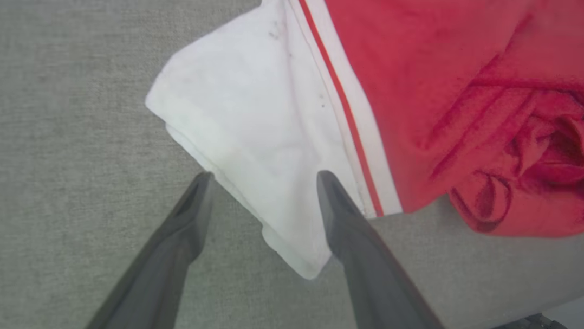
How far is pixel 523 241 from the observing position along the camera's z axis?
0.178m

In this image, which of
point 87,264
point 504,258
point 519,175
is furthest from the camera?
point 504,258

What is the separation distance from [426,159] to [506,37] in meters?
0.083

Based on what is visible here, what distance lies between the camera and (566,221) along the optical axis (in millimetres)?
127

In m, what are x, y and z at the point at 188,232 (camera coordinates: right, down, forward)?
(-0.030, 0.020, 0.075)

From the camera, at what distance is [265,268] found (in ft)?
0.459

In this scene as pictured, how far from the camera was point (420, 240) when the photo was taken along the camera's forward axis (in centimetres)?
16.1

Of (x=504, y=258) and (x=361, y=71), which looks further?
(x=504, y=258)

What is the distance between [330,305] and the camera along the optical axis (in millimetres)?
148

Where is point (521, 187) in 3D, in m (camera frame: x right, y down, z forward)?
(0.117, 0.012, 0.137)

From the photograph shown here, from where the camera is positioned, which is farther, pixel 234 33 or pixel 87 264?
pixel 234 33

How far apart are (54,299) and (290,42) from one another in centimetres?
17.9

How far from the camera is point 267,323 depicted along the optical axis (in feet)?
0.460

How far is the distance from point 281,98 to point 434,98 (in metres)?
0.079

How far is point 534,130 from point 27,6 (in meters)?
0.290

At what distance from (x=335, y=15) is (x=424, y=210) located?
127 millimetres

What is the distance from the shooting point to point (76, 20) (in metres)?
0.131

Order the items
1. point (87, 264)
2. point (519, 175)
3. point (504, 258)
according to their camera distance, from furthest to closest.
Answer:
point (504, 258) > point (519, 175) > point (87, 264)

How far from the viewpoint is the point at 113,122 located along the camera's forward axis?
0.128 meters

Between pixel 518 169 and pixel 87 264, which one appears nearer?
pixel 87 264

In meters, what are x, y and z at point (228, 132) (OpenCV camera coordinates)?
(-0.033, -0.017, 0.135)

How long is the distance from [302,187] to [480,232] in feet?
0.305

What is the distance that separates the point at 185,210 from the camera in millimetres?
81
